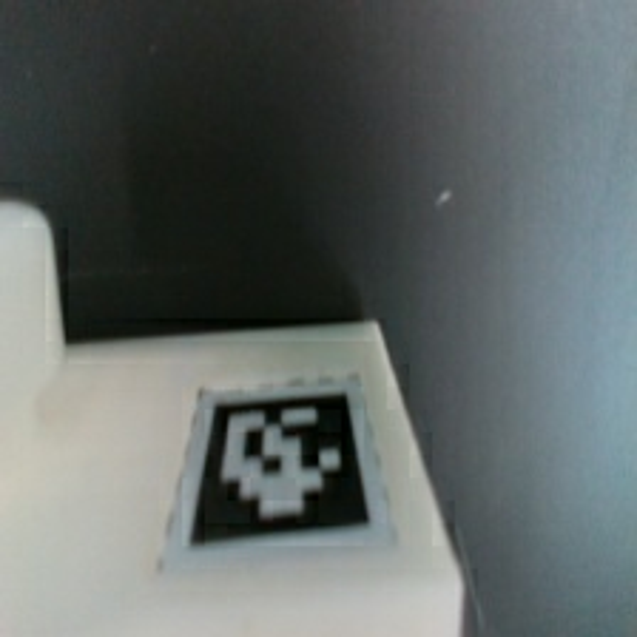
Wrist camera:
What's the distance from my viewpoint to the surface at (373, 248)?
Answer:
0.086 meters
How far is the surface at (490, 154) away from the surface at (555, 376)?
Answer:
0.032 meters
How far back from the lens is the surface at (234, 305)?
Answer:
0.086 meters
How far from the camera would you say the surface at (490, 154) is?
Answer:
0.085 meters
In this picture, how far from the camera is the surface at (464, 180)?
Answer:
0.086 meters
